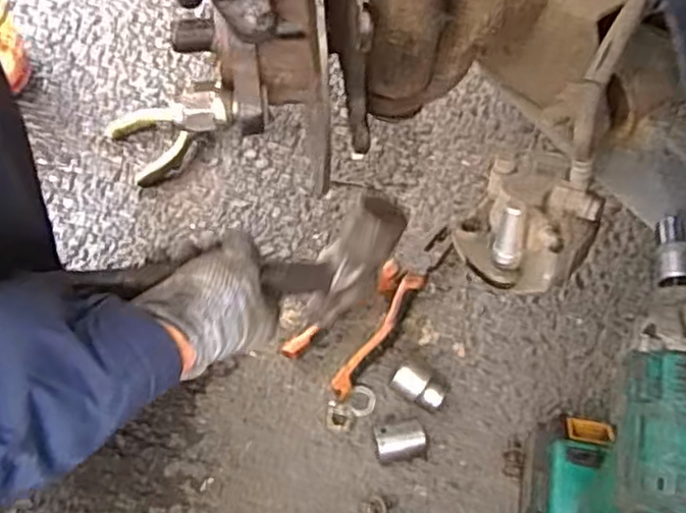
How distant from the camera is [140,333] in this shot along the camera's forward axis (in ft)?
1.308

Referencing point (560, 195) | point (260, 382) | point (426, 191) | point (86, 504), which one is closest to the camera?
point (560, 195)

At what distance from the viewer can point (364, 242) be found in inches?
20.04

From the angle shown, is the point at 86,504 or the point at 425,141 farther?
the point at 425,141

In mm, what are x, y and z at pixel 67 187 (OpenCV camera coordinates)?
(-283, -70, 727)

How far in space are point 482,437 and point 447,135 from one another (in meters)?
0.326

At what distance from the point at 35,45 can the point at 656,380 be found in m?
0.770

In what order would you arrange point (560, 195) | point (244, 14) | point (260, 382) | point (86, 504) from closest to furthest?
point (244, 14), point (560, 195), point (86, 504), point (260, 382)

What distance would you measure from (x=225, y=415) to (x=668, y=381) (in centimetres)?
36.6

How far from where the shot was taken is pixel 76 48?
83.5cm

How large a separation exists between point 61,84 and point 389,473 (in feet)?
1.849

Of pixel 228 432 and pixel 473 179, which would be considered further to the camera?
pixel 473 179

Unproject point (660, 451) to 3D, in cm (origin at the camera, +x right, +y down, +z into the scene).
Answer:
(14.8, 9.1, 33.4)

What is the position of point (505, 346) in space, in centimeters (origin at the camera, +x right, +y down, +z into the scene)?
(14.3, 8.0, 63.0)

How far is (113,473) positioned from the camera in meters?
0.567

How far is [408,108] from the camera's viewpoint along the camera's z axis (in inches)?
16.53

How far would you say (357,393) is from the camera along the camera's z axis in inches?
23.51

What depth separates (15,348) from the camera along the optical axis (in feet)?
1.112

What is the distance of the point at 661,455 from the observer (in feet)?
1.092

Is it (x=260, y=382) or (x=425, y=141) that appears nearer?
(x=260, y=382)

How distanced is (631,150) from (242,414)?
0.362 meters

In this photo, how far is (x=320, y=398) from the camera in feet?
1.977

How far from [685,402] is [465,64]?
0.712ft
